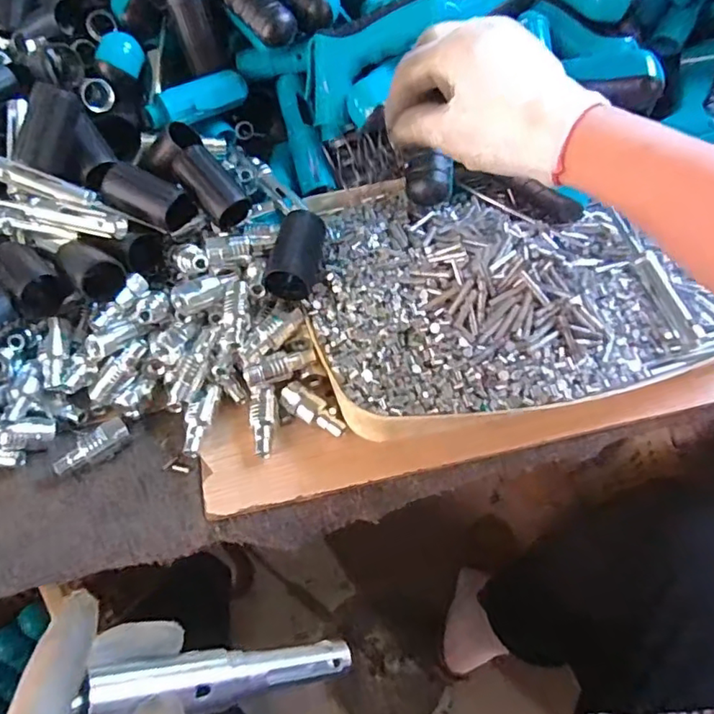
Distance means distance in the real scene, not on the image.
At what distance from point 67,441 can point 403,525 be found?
649mm

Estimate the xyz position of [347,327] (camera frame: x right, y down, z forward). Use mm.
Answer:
(-7, -21, 398)

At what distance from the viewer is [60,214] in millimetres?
418

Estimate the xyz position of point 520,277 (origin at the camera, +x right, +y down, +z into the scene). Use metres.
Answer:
(0.110, -0.054, 0.385)

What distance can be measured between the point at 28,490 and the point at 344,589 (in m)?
0.633

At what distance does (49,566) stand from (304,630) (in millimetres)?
610

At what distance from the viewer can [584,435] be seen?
41.8cm

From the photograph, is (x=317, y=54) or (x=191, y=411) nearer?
(x=191, y=411)

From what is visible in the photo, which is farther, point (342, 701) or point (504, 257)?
point (342, 701)

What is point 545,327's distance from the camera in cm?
38.6

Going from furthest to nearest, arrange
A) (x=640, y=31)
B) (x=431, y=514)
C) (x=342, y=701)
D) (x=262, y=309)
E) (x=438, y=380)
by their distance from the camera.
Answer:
1. (x=431, y=514)
2. (x=342, y=701)
3. (x=640, y=31)
4. (x=262, y=309)
5. (x=438, y=380)

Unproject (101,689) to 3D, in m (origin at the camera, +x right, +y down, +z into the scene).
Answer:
(-0.098, 0.127, 0.222)

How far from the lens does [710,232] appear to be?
0.276 meters

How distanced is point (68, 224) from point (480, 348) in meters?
0.314

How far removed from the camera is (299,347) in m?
0.418

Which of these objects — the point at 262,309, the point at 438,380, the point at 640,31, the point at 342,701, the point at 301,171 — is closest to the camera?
the point at 438,380

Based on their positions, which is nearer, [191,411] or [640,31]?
[191,411]

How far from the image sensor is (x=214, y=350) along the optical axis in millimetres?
408

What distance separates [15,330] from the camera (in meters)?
0.400

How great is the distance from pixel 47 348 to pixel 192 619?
1.737 feet

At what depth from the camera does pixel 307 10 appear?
46.6cm

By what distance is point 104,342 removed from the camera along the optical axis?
401 millimetres

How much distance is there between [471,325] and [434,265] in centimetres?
5.5
